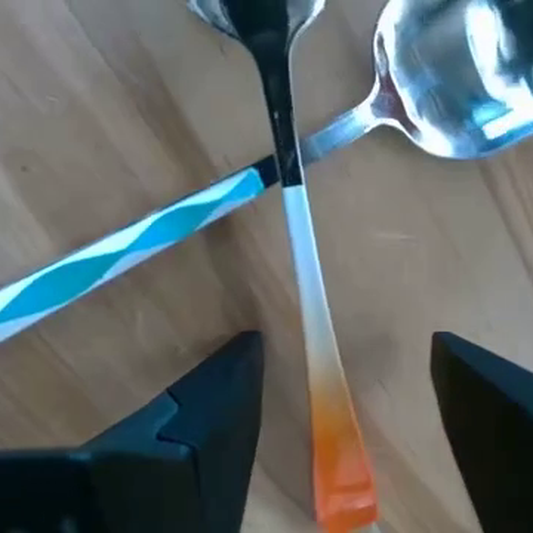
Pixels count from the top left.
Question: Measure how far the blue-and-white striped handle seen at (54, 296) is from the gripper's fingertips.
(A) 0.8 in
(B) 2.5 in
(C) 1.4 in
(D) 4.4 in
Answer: B

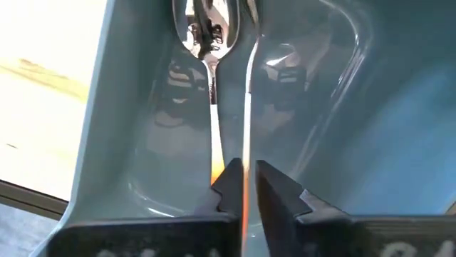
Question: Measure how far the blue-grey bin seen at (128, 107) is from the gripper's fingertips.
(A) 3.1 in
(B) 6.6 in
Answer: A

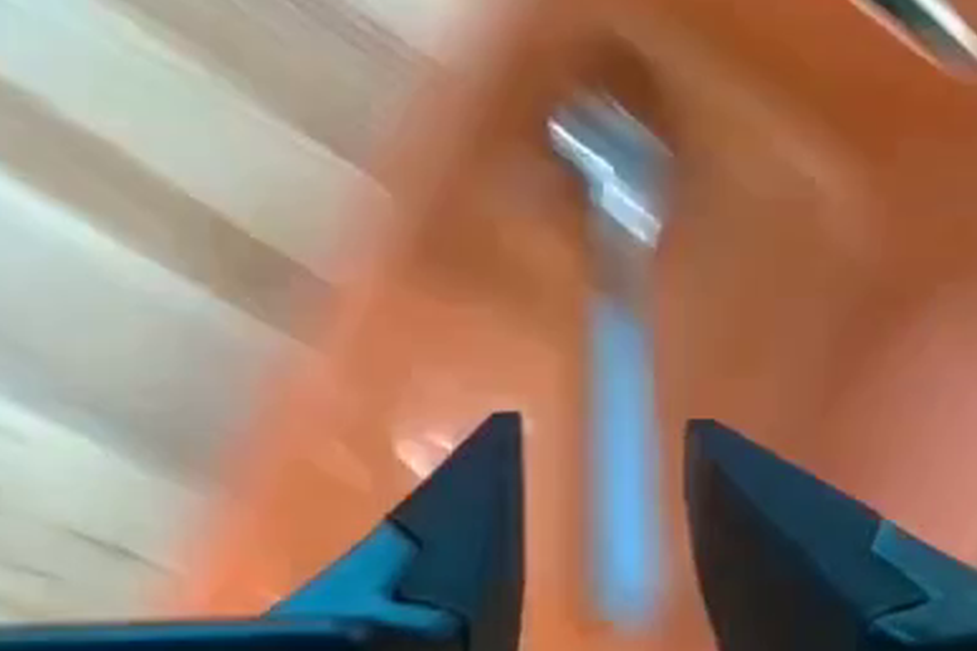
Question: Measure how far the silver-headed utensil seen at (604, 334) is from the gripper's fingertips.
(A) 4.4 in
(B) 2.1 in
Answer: A

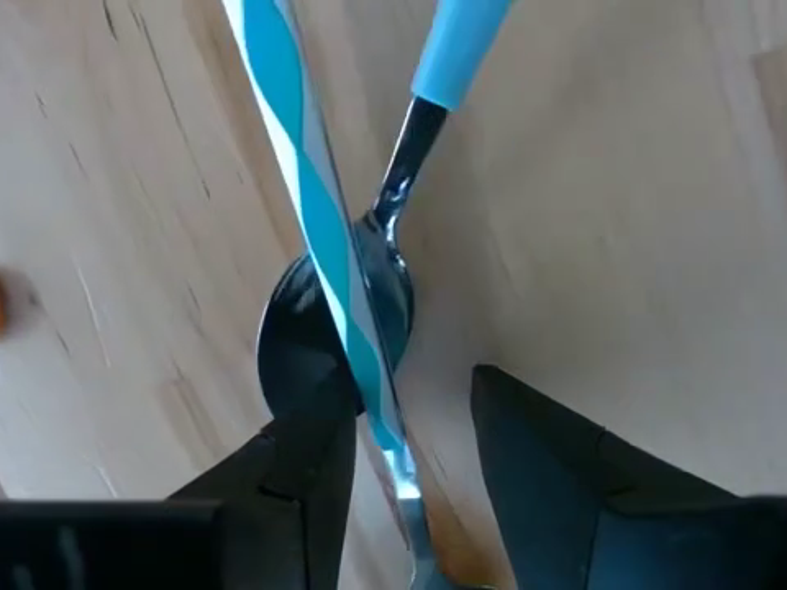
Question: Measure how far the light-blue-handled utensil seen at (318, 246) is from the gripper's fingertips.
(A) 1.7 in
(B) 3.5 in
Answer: A

